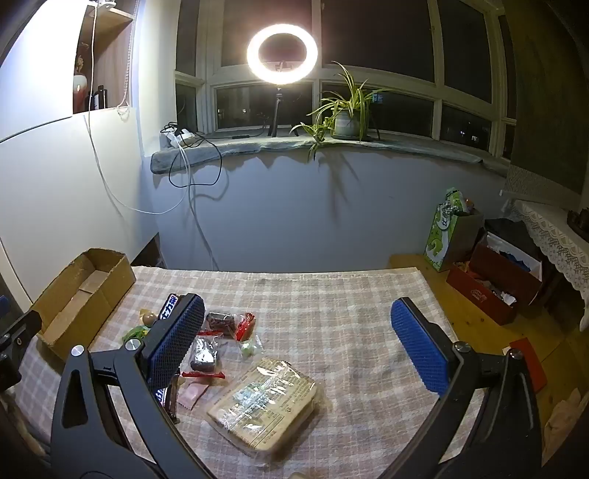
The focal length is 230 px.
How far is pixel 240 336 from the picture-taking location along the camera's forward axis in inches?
11.26

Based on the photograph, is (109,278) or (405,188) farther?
(405,188)

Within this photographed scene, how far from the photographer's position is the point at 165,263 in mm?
915

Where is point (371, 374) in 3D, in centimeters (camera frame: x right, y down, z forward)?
(9.8, 18.2, 24.0)

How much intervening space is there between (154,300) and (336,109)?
706 mm

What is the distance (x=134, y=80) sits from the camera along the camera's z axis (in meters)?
0.531

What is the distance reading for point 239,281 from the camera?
1.331ft

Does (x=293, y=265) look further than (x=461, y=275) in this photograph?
Yes

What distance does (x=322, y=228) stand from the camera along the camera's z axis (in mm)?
826

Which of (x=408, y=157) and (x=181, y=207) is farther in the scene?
(x=181, y=207)

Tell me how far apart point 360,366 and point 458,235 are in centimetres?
70.5

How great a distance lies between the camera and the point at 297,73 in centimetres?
69.9

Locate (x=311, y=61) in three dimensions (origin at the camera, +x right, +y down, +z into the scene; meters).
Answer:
(0.061, -0.645, 0.674)

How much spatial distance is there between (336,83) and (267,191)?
0.987 meters

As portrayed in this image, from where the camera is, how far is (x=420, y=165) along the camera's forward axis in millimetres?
705

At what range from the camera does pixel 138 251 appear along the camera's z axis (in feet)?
2.279

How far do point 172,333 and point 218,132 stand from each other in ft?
4.845

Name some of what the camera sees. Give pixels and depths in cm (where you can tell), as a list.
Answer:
- potted plant (344, 118): 64.2 cm
- green bag (445, 236): 71.7 cm
- ring light (282, 50)
- dark wrapped cake (203, 356): 24.2 cm
- checked cloth (331, 313): 33.8 cm
- flat tan biscuit pack (263, 400): 18.5 cm
